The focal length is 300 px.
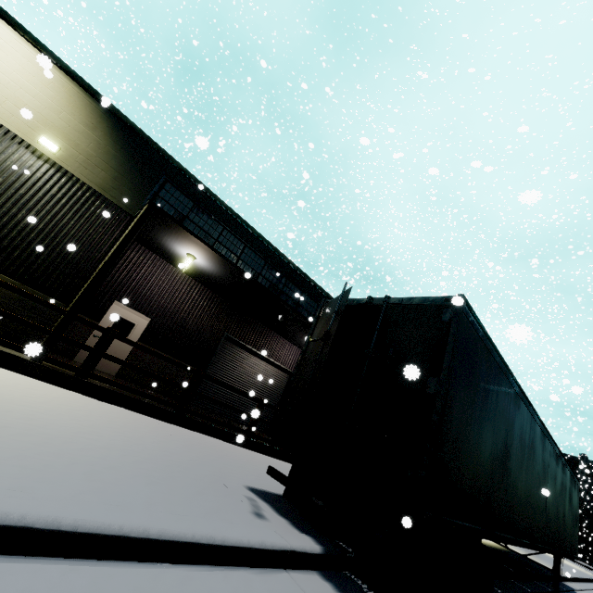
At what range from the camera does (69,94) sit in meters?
9.10

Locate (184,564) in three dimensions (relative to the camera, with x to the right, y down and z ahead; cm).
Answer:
(-95, 227, 251)

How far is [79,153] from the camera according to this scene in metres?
9.20

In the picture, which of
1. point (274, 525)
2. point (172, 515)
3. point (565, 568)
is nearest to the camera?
point (172, 515)

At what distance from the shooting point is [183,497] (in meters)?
3.37

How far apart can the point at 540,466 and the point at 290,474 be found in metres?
6.96

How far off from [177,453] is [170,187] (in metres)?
9.47

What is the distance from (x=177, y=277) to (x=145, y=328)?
2.50 meters

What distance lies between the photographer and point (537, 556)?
1625 cm

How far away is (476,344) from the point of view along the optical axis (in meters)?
4.52

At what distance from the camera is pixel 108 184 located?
969 cm

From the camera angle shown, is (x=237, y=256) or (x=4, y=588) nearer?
(x=4, y=588)

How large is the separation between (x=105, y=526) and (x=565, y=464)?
13.8 meters

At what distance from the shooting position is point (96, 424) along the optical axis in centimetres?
466

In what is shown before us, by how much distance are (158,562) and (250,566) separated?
3.25ft

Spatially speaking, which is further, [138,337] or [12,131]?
[138,337]

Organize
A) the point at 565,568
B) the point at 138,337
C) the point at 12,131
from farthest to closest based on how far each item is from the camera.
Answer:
the point at 565,568
the point at 138,337
the point at 12,131

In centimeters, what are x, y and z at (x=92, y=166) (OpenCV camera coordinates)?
(-648, -413, 941)

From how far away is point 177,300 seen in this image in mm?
12906

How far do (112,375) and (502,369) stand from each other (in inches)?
487

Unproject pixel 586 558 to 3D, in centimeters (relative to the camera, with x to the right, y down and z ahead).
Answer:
(4733, 4279, 4847)

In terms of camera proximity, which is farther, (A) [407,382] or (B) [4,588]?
(A) [407,382]

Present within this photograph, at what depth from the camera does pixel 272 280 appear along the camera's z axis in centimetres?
1398
